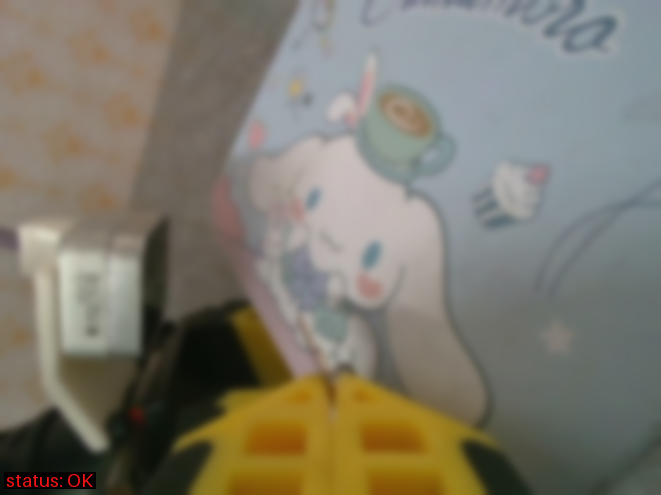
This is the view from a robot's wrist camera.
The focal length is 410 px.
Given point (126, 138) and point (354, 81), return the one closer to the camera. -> point (354, 81)
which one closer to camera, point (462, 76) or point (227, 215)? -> point (462, 76)
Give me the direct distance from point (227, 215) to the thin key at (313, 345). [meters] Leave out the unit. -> 0.089
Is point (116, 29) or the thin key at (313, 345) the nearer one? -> thin key at (313, 345)
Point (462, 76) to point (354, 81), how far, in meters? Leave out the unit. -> 0.041
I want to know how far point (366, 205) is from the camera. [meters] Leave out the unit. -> 0.117
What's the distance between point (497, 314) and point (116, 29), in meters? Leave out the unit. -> 0.720
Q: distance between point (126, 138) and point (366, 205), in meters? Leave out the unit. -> 0.634
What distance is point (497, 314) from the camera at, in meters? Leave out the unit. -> 0.084
